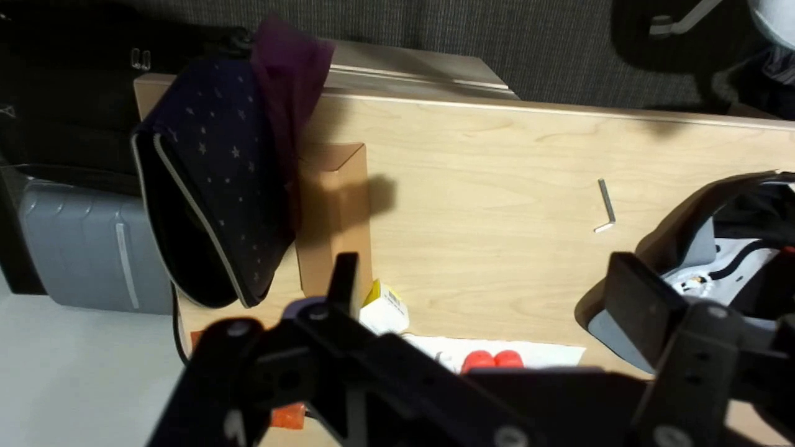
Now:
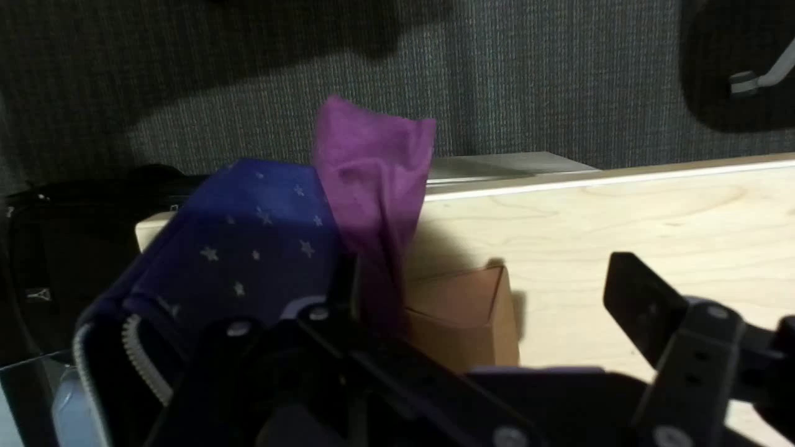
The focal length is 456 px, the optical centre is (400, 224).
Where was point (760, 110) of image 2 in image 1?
[669, 53]
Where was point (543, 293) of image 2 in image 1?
[386, 164]
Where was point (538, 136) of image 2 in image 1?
[479, 41]
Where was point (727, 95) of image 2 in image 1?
[646, 34]
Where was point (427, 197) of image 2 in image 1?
[322, 94]
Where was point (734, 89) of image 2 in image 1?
[652, 31]
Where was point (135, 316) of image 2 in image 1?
[158, 134]
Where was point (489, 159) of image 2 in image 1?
[426, 56]
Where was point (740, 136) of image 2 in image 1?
[647, 73]
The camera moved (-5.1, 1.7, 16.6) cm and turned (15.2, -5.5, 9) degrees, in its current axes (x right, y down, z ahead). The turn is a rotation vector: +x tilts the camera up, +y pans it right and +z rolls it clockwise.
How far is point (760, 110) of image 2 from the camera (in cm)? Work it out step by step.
Match in image 1: (669, 53)
Lens distortion: small
Without the rotation = (669, 53) rotated by (-15.2, 5.5, -9) degrees = (688, 133)
Parallax in x = 688 - 760 = -72 px
Pixels from centre = 688 - 400 = 288 px
Depth = (focal length * move right - pixels from centre * move ahead) / parallax = (456 * (-5.1) - 288 * 16.6) / (-72) = (-2325.6 - 4780.8) / (-72) = -7106.4 / (-72) = 98.7 cm
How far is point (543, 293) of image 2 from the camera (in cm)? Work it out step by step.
Match in image 1: (386, 164)
Lens distortion: small
Without the rotation = (386, 164) rotated by (-15.2, 5.5, -9) degrees = (430, 285)
Parallax in x = 430 - 543 = -113 px
Pixels from centre = 430 - 400 = 30 px
Depth = (focal length * move right - pixels from centre * move ahead) / parallax = (456 * (-5.1) - 30 * 16.6) / (-113) = (-2325.6 - 498) / (-113) = -2823.6 / (-113) = 25.0 cm
